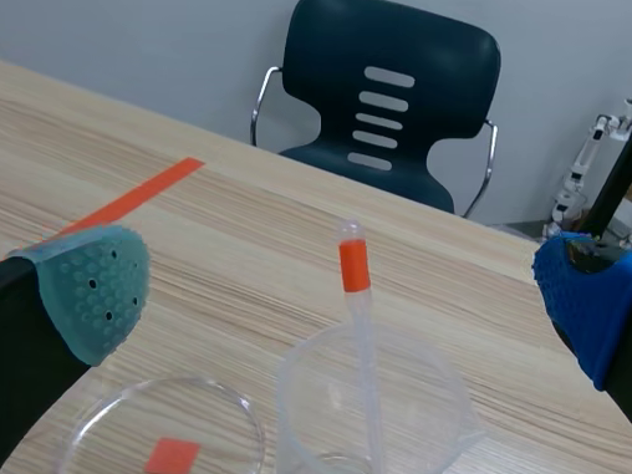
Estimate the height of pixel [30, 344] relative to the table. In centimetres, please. approx. 17.4 cm
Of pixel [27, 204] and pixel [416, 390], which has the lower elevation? pixel [27, 204]
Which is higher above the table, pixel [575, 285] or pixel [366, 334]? pixel [575, 285]
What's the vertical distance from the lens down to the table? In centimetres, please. approx. 24.7 cm
